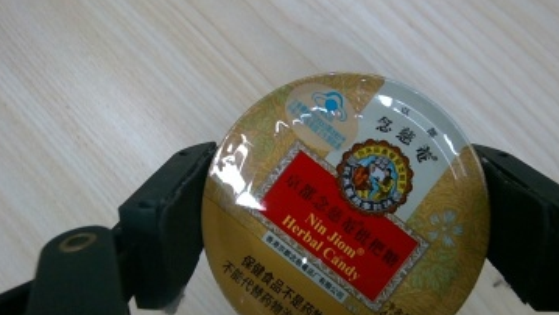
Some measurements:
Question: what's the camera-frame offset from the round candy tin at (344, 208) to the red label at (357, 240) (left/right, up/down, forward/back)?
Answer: Right: 0.1 inches, then down: 0.3 inches, then forward: 0.0 inches

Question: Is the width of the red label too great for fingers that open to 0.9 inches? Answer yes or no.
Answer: No

